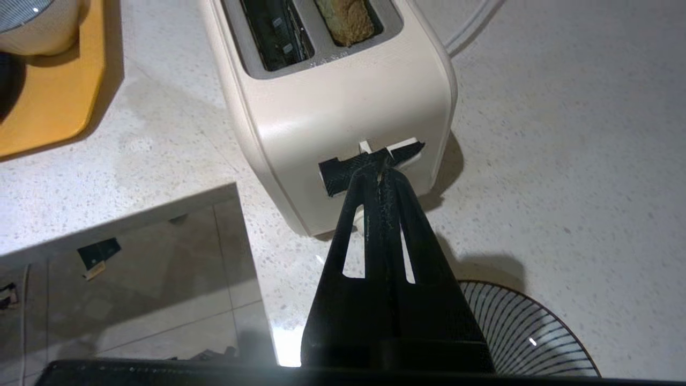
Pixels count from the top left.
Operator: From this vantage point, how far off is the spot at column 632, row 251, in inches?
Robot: 12.1
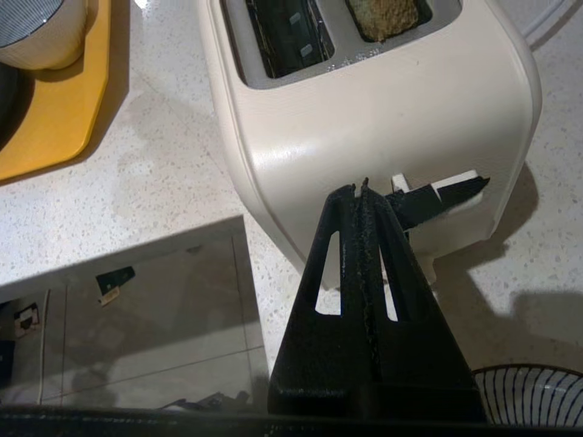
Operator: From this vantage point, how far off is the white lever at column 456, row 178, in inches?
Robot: 5.7
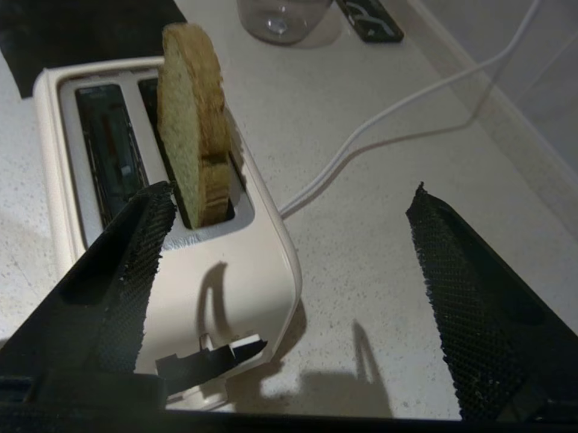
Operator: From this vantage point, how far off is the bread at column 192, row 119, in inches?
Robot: 7.6
